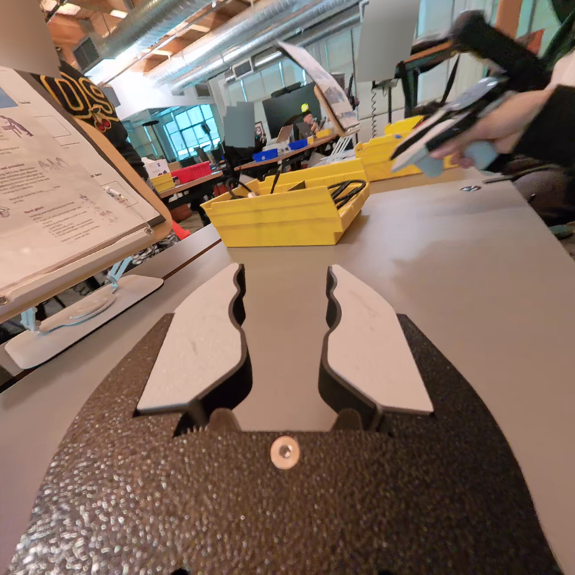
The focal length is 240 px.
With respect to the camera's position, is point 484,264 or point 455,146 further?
point 455,146

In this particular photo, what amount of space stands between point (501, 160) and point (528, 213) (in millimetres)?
87

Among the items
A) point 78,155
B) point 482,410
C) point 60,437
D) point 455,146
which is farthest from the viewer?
point 78,155

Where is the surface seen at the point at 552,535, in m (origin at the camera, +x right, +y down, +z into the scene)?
(0.120, 0.112, 0.109)

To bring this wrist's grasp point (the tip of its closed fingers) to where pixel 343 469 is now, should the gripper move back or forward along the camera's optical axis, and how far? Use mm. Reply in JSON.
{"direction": "back", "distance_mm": 96}

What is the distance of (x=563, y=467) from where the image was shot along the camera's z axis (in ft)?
0.414

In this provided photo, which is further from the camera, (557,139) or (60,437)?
(557,139)

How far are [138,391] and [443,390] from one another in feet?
0.268

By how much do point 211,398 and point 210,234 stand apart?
2.205ft

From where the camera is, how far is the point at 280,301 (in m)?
0.319

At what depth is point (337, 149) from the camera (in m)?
1.187

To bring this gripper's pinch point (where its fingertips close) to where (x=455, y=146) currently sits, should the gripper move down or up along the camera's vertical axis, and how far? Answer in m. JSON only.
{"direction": "up", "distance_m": 0.184}

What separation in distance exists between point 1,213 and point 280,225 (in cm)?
36.5

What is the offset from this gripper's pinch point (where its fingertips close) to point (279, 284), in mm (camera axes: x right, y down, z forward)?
(-12, 7, 213)

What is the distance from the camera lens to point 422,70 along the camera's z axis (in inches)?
98.94

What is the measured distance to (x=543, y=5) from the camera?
168.17 inches

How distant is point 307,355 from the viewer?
0.231 meters

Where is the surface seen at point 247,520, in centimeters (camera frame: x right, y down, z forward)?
(-0.7, 3.9, 4.1)

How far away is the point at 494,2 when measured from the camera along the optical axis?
4.080 m

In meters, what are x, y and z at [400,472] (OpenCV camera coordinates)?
(0.022, 0.036, 0.046)

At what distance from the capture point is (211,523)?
0.040 m

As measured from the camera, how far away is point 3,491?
0.190m

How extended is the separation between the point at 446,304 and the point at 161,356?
0.853 ft

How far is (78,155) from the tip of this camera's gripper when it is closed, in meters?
0.446

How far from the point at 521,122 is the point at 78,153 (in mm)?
621

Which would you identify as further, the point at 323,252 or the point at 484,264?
the point at 323,252

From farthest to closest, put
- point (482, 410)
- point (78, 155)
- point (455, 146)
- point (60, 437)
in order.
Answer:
1. point (78, 155)
2. point (455, 146)
3. point (60, 437)
4. point (482, 410)
